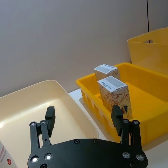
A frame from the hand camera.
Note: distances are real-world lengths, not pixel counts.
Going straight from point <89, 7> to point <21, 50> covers 25.8 centimetres.
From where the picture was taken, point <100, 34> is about 49.2 centimetres away.
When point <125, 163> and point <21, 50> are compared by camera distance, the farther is point <21, 50>.
